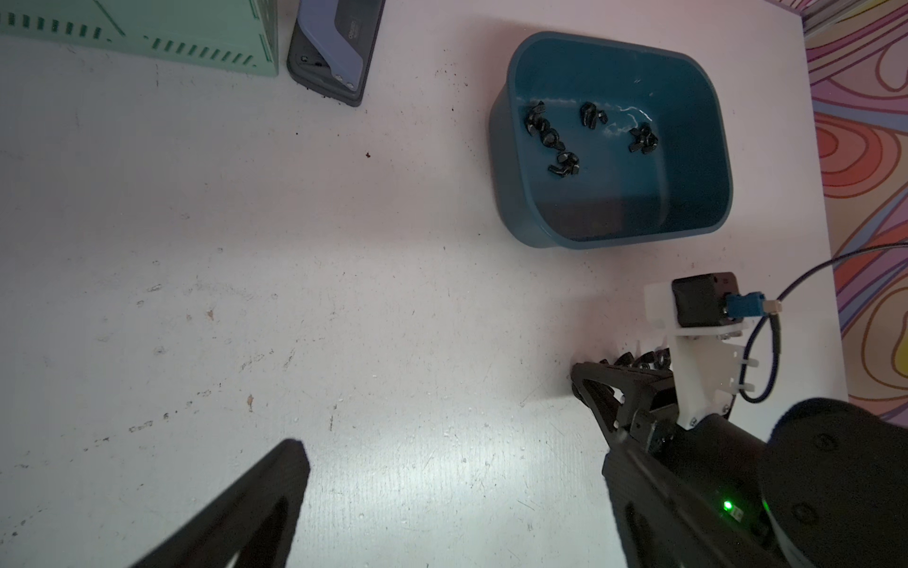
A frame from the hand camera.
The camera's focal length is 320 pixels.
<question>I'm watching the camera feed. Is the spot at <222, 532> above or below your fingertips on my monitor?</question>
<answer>below</answer>
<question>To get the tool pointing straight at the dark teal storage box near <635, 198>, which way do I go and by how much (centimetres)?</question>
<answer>right: 20.3, up: 0.3</answer>
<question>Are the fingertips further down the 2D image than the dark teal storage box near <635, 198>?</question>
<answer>yes</answer>
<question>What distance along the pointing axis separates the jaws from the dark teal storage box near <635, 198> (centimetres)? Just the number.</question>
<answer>29.5</answer>
